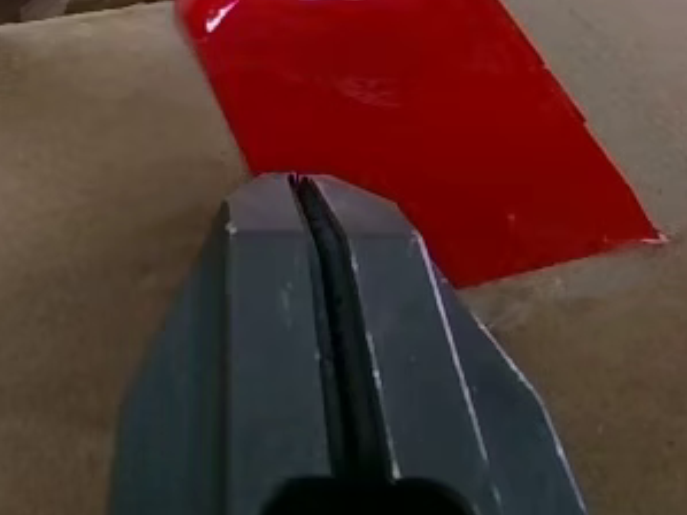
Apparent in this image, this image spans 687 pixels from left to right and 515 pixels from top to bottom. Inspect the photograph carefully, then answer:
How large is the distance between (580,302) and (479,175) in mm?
21

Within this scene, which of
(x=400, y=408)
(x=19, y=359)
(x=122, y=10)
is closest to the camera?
(x=400, y=408)

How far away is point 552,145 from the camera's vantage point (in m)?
0.125

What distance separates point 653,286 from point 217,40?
0.066 metres

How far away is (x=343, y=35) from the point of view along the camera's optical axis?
0.431ft

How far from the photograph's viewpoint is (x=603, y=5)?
0.143m

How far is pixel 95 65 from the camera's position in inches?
4.77

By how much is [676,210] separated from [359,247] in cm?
6.2

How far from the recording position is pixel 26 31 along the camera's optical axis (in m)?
0.124

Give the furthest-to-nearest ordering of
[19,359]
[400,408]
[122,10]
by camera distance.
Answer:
[122,10], [19,359], [400,408]

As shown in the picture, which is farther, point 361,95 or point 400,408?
point 361,95

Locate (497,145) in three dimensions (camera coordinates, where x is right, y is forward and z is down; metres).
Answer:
(0.020, 0.123, -0.015)

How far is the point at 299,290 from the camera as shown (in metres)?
0.070

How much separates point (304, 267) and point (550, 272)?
0.160 ft

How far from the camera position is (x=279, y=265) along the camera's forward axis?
0.072 metres

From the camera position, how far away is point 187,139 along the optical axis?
0.376 ft

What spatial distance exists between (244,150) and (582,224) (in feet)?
0.142

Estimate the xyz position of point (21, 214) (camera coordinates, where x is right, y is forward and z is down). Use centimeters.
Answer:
(-3.9, 10.5, -0.5)

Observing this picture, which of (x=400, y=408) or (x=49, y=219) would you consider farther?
(x=49, y=219)

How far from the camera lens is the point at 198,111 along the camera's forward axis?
0.118 metres

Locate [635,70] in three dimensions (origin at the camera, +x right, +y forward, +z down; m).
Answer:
(0.043, 0.136, -0.028)

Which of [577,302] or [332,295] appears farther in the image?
[577,302]

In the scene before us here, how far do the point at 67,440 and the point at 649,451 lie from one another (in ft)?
0.198
